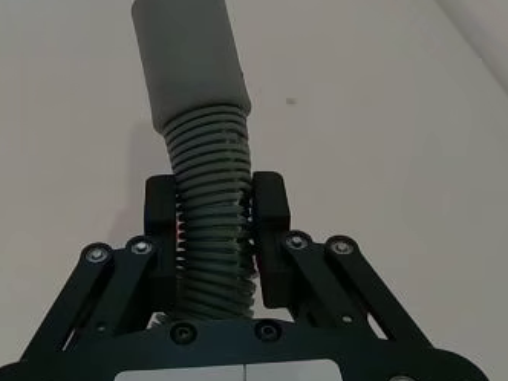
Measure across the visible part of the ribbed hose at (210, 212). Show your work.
True span ~ 1.9 cm
Endpoints: (180, 214), (248, 211)
Span in the image = sqrt((248 - 180)**2 + (214 - 211)**2) = 68 px
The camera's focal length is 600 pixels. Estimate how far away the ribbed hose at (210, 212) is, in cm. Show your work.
Distance = focal length * true span / span in the image = 600 * 1.9 / 68 = 16.8 cm
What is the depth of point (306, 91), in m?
0.33
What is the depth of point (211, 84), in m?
0.17
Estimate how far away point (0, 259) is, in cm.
25.3
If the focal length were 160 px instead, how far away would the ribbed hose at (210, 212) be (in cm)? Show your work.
Distance = focal length * true span / span in the image = 160 * 1.9 / 68 = 4.5 cm
